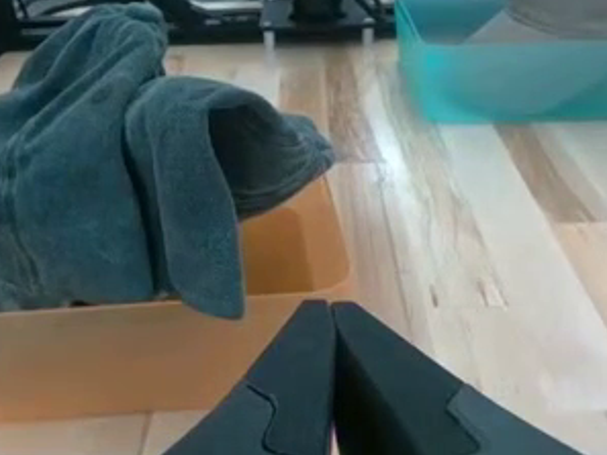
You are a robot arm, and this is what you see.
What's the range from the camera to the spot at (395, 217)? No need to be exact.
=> Estimated at 43cm.
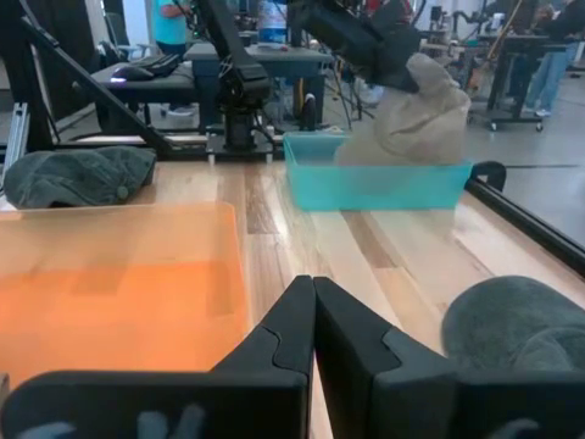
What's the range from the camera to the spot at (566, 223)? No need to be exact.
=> Estimated at 257cm.
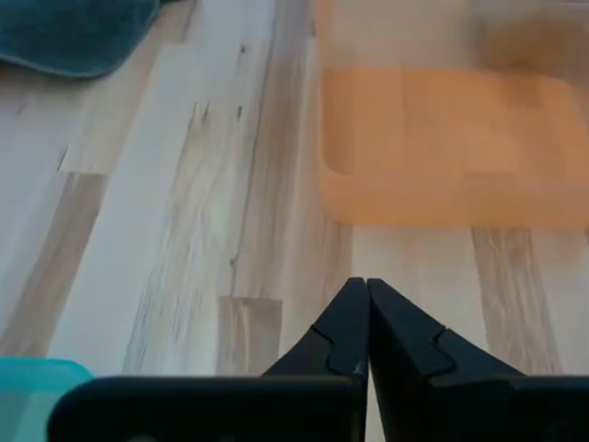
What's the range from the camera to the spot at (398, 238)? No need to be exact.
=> Estimated at 28cm.
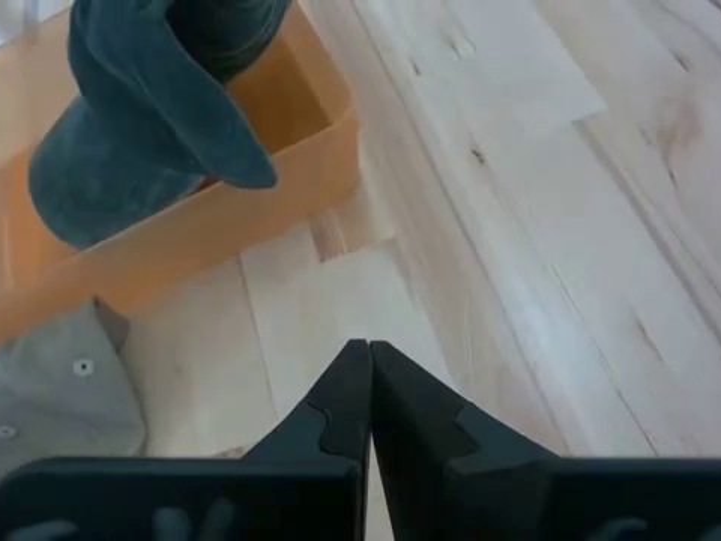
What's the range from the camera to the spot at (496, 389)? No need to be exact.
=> Estimated at 23cm.
